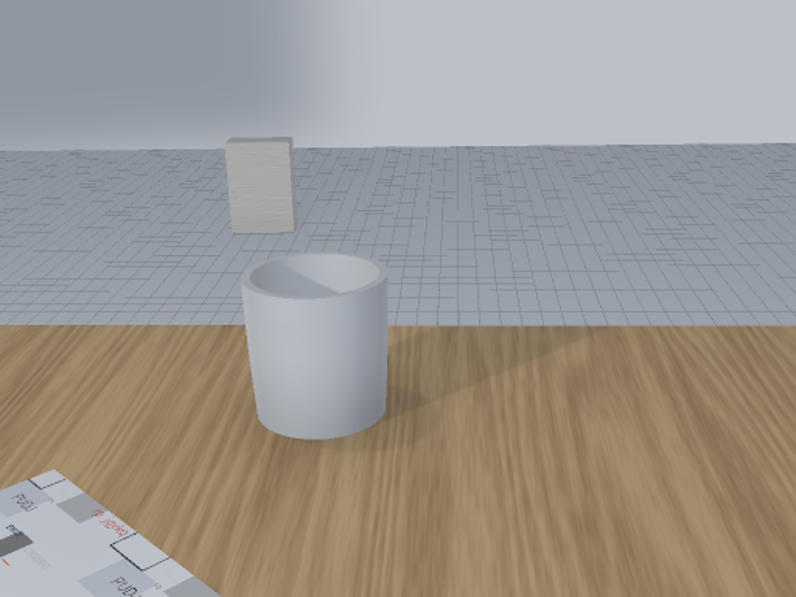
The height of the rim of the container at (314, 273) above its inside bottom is 6 cm.
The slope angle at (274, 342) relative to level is 88 deg.
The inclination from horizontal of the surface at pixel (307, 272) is 89 deg.
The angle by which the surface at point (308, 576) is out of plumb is 90 deg.
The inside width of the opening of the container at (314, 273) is 6 cm.
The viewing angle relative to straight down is 70 deg.
